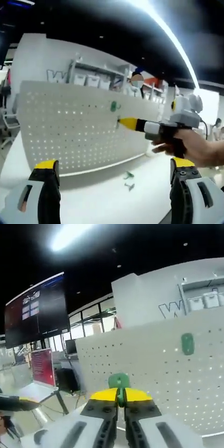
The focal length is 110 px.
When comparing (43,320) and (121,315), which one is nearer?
(43,320)

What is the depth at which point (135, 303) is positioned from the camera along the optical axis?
271.7cm

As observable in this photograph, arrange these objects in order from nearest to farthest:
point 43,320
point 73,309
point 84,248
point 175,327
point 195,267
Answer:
point 175,327
point 43,320
point 84,248
point 195,267
point 73,309

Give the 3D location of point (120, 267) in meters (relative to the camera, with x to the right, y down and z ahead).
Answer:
(0.182, -1.665, 2.363)

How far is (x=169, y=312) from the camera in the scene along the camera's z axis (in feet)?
7.80

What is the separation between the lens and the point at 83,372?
15.34 inches

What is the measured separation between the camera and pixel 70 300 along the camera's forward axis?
3745mm

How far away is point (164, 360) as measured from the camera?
221 millimetres

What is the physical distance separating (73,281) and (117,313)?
152.9cm

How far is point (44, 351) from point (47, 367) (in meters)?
0.10

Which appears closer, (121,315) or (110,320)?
(121,315)

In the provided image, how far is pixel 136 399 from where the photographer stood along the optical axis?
0.08m

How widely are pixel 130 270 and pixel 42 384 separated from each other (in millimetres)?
2937

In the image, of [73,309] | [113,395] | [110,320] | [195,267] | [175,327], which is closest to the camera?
[113,395]

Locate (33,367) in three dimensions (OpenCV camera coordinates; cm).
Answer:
(-60.9, 24.0, 69.3)

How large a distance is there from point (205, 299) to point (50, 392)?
2.35m

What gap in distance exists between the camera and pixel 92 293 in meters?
3.57

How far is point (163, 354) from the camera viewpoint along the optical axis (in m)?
0.22

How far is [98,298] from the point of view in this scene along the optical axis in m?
4.10

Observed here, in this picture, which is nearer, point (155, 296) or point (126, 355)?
point (126, 355)

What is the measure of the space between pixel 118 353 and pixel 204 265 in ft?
10.11

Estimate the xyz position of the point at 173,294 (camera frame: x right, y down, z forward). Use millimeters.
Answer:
(1440, -973, 2240)

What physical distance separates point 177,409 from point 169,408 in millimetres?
24
